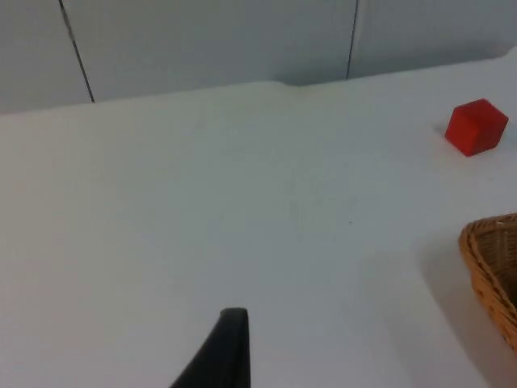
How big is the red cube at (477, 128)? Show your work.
Physical size ≈ 7.6 cm
Opposite edges: (454, 109), (496, 144)
Size in pixels = sqrt((496 - 454)^2 + (144 - 109)^2) = 55 px
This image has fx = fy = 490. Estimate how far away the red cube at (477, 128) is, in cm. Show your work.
Distance from the camera = focal length * physical size / size in pixels = 490 * 7.6 / 55 = 67.7 cm
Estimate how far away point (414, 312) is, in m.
0.495
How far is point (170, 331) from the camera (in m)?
0.481
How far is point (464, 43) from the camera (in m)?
0.826
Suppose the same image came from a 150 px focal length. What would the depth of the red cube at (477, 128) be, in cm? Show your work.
Distance from the camera = focal length * physical size / size in pixels = 150 * 7.6 / 55 = 20.7 cm
